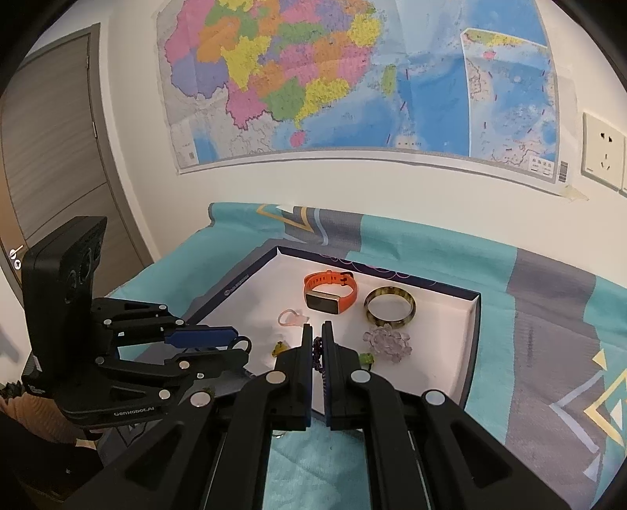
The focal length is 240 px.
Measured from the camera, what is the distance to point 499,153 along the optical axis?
0.21 m

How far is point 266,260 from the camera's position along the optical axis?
36.3 cm

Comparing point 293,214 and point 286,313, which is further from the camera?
point 293,214

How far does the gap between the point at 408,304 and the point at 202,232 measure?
50.9cm

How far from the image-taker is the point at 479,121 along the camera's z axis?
0.678 ft

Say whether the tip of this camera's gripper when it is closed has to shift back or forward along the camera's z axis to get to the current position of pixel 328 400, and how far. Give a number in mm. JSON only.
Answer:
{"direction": "back", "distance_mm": 54}

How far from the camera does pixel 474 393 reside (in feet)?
0.55

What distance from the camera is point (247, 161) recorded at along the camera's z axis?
0.47m

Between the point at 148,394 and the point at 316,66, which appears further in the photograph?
the point at 316,66

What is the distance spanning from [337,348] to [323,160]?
354 millimetres

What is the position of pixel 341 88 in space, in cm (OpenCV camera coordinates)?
(4.0, -27.2, 28.0)

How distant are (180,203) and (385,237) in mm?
744

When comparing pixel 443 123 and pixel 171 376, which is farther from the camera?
pixel 443 123

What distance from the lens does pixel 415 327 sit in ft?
0.80

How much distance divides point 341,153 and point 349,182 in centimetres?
4.9

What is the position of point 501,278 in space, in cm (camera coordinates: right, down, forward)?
(27.6, 1.0, 27.8)

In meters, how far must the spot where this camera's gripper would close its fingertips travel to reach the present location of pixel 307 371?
0.05

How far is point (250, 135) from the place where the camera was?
42.2 cm

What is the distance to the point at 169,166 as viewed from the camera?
0.67m

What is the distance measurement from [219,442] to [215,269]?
0.38 metres

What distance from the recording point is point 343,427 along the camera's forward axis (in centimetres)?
6.8

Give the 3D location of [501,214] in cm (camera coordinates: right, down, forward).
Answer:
(26.2, -7.9, 25.6)

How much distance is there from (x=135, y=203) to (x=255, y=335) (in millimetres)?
1347

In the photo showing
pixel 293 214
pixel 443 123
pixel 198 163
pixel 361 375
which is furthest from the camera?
pixel 198 163

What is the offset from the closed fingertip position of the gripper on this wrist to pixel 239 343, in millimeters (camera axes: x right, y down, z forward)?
(-63, 22, 54)

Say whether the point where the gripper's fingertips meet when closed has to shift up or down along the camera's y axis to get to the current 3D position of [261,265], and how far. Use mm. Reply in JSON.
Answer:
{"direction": "up", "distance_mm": 45}

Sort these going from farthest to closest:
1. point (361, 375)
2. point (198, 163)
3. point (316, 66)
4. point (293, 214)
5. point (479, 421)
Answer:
point (198, 163), point (293, 214), point (316, 66), point (479, 421), point (361, 375)
